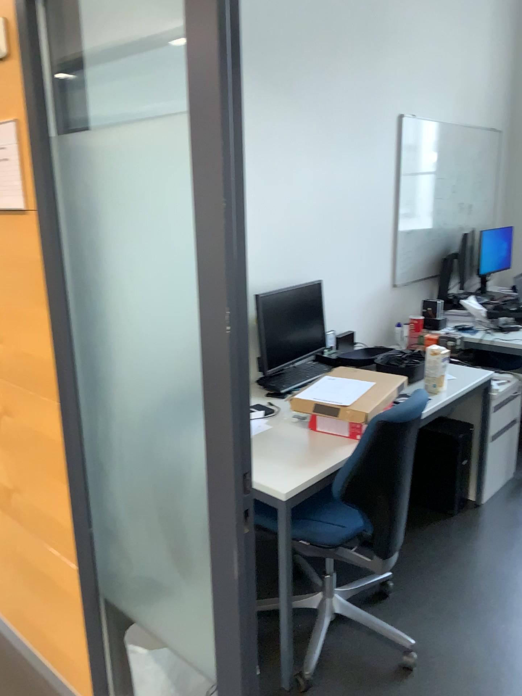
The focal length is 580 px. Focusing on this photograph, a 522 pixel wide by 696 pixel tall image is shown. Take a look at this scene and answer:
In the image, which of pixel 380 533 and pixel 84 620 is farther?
pixel 380 533

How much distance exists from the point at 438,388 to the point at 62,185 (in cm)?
151

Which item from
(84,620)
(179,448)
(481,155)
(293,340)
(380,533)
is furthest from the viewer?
(481,155)

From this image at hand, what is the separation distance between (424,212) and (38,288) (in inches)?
112

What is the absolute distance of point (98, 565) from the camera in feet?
5.39

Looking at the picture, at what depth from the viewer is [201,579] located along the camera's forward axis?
1.22m

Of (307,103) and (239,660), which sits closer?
(239,660)

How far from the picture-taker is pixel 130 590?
150cm

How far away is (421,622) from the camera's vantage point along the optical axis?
2195mm

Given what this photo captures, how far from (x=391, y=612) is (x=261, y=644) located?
547mm

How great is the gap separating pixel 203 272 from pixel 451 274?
3.36 meters

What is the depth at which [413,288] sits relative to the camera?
12.8 ft

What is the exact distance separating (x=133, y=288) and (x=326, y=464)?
981 mm

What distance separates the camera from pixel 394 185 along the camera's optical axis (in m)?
3.50

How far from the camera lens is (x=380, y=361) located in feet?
9.14

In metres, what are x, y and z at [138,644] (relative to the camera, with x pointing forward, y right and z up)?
(1.74, -0.37, -0.92)

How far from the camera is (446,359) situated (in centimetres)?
325

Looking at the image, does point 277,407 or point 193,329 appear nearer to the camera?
point 193,329

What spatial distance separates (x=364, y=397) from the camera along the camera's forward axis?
83.4 inches

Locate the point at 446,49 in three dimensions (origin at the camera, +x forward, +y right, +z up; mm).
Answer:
(3666, 1181, 1850)

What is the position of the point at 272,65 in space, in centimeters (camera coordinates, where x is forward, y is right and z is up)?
(257, 5, 122)

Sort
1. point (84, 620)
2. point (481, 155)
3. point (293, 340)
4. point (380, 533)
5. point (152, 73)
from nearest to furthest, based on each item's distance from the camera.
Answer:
point (84, 620) → point (380, 533) → point (152, 73) → point (293, 340) → point (481, 155)

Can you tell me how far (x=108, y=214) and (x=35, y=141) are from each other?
29 cm
